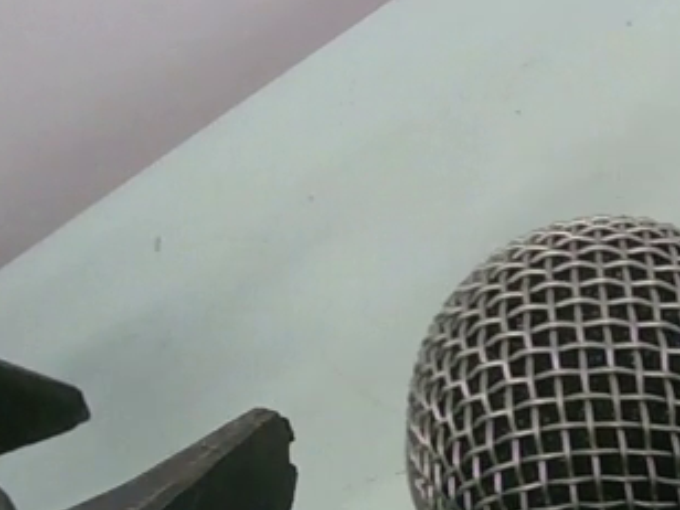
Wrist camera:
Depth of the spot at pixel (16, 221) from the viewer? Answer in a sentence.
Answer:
I'd estimate 76.3 cm.
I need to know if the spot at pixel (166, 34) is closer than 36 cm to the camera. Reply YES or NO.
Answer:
NO
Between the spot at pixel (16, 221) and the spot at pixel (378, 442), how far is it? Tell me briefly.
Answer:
Roughly 40.4 cm in a straight line.
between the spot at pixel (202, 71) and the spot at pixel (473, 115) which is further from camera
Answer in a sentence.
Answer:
The farther one is the spot at pixel (202, 71).
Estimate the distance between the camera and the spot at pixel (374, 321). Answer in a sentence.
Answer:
That's 52.3 cm.
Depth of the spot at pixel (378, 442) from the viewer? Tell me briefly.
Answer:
Roughly 46.6 cm from the viewpoint.
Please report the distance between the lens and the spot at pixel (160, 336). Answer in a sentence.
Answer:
Its depth is about 58.8 cm.
